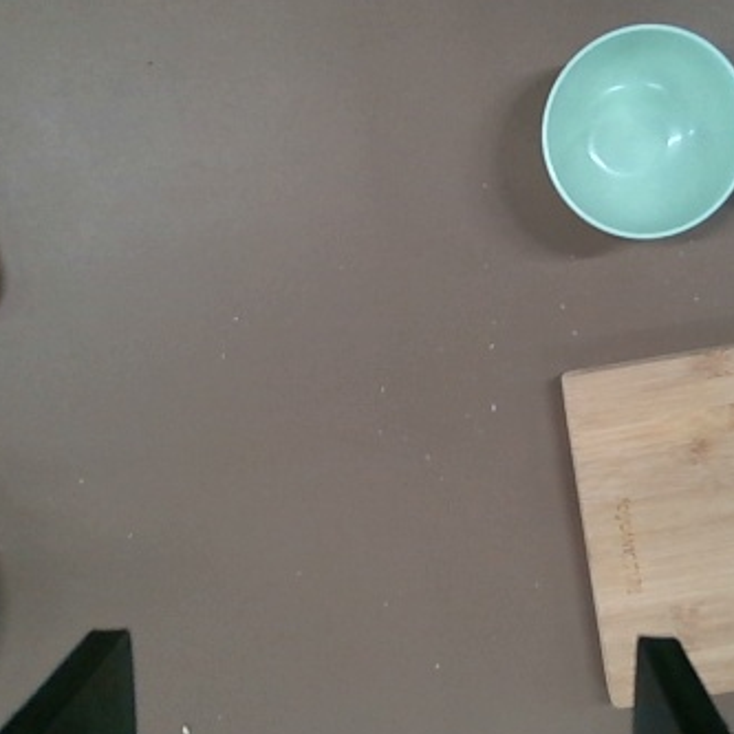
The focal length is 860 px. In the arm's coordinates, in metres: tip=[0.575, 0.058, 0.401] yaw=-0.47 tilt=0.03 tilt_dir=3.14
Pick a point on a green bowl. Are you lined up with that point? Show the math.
Green bowl: pixel (646, 122)
Where the gripper would land: (444, 356)
Offset right in the image ~ 0.127 m
Offset up in the image ~ 0.146 m
Image right, in the arm's axes = (cos(yaw), sin(yaw)) = (cos(-0.47), sin(-0.47)) = (0.892, -0.453)
Image up, in the arm's axes = (-sin(yaw), cos(yaw)) = (0.453, 0.892)
Move = offset right * image right + offset up * image up = 0.127 * (0.892, -0.453) + 0.146 * (0.453, 0.892) = (0.179, 0.073) m
Goal = tip + move = (0.575, 0.058) + (0.179, 0.073) = (0.754, 0.131) m
Distance to move = sqrt(0.179**2 + 0.073**2) = 0.193 m
Lined up (within 0.02 m)? 0.193 >= 0.02, so no
